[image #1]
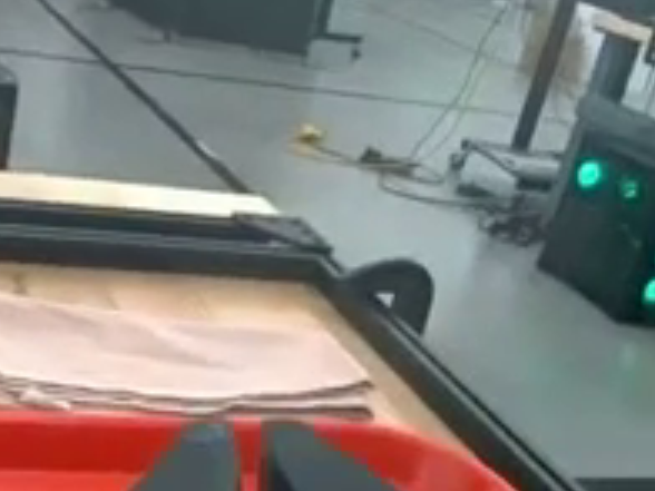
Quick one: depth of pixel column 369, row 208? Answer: 397 centimetres
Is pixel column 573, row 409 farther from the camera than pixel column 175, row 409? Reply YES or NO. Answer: YES
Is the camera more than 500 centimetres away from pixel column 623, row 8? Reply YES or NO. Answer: NO
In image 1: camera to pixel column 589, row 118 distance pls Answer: 372 centimetres
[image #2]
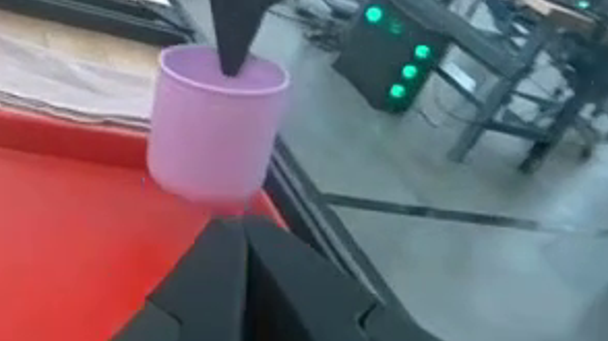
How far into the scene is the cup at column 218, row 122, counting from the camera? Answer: 42 centimetres
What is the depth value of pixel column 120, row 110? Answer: 55 centimetres
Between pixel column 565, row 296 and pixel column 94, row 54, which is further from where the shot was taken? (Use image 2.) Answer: pixel column 565, row 296
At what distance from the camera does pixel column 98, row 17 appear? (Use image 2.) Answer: 68 centimetres
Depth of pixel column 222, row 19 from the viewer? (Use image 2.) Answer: 45 centimetres
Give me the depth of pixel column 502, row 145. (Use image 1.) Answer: 465 centimetres
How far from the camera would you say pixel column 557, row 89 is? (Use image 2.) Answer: 408 centimetres
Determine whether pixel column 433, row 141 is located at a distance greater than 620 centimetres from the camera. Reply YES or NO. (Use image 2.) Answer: NO
